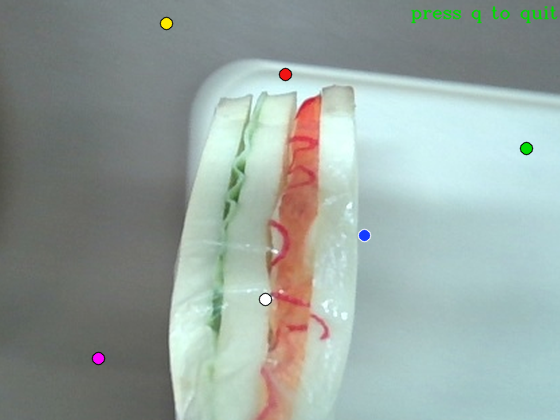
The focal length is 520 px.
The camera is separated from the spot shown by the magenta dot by 322 mm.
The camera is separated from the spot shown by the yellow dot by 281 mm.
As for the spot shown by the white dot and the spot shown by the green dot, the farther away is the spot shown by the green dot.
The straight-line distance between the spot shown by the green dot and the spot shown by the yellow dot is 206 mm.
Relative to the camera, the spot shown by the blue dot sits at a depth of 300 mm.
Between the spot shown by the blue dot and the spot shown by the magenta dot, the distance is 181 mm.
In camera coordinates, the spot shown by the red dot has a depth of 283 mm.
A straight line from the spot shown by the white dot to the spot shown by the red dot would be 185 mm long.
